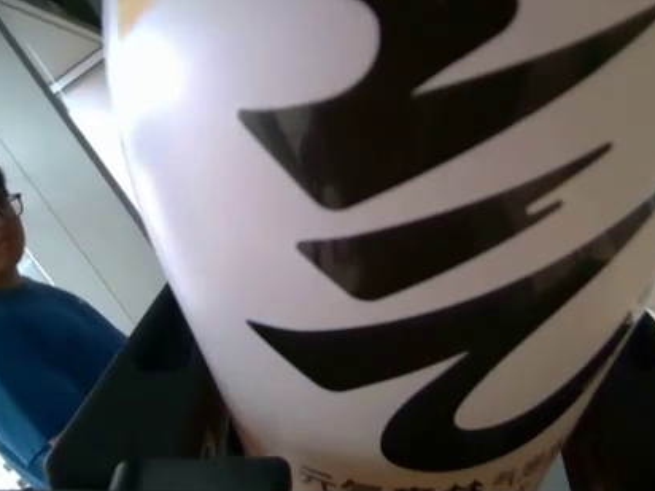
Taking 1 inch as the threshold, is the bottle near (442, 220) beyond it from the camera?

Yes.

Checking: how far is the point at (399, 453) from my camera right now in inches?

2.9

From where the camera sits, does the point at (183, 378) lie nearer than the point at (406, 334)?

No.

